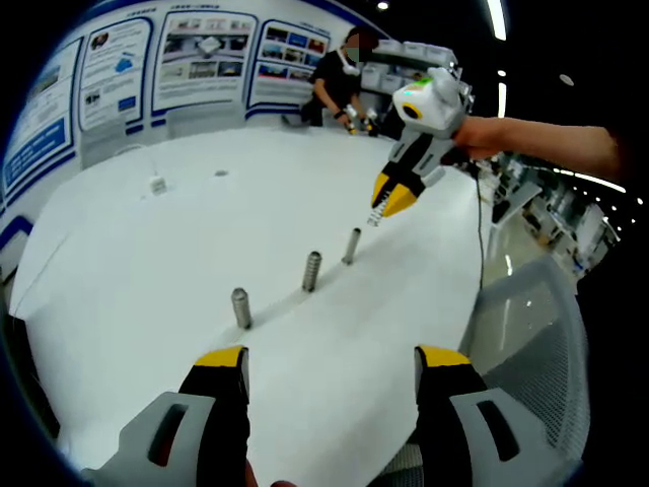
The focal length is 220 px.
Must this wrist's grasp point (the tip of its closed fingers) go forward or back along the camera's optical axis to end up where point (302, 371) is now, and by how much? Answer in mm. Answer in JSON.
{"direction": "forward", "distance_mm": 67}

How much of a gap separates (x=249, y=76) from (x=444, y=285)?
2392mm

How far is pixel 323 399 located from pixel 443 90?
330 mm

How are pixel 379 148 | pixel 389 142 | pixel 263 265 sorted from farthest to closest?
1. pixel 389 142
2. pixel 379 148
3. pixel 263 265

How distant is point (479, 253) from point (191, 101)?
90.35 inches

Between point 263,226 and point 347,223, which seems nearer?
point 263,226

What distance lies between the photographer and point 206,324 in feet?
0.637

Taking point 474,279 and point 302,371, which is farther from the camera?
point 474,279

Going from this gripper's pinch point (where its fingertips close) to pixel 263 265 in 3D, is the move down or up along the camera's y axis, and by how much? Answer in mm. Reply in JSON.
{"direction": "up", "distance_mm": 37}

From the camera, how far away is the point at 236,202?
0.380 m

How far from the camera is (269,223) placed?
1.149 ft

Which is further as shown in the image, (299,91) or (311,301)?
(299,91)

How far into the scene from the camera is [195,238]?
28.4cm

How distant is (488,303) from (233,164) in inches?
26.80

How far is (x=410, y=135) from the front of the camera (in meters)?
0.245

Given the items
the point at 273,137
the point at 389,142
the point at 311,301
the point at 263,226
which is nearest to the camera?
the point at 311,301

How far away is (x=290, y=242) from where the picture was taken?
12.76 inches

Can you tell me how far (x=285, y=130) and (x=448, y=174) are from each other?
3.236 feet

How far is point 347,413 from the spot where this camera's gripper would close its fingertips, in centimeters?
10.3

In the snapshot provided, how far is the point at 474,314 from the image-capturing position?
1.044 feet

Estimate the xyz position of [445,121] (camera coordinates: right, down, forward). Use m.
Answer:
(0.130, -0.141, 0.181)

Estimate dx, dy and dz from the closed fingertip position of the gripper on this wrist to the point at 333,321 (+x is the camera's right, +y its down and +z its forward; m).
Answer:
(0.002, 0.024, 0.121)

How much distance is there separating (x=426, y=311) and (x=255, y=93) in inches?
95.79

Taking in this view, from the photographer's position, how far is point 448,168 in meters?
1.268

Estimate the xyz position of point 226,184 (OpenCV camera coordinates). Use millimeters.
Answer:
(-228, -145, 431)

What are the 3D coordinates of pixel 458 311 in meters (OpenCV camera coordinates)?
(0.202, 0.098, 0.279)

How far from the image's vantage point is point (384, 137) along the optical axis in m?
1.620
